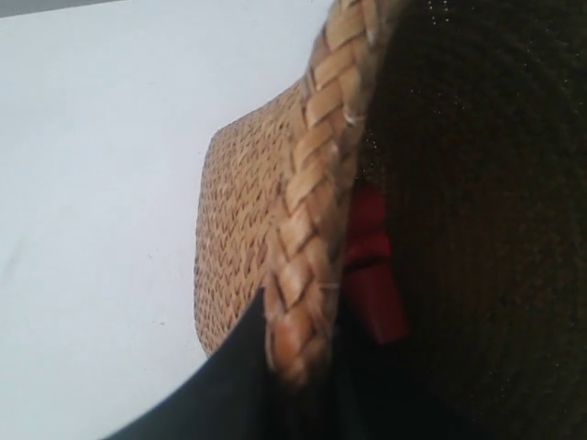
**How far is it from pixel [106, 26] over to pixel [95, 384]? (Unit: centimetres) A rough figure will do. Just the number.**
44

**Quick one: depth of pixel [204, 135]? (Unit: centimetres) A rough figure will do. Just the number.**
50

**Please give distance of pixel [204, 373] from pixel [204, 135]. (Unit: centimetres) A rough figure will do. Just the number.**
44

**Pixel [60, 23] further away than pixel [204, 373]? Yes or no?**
Yes

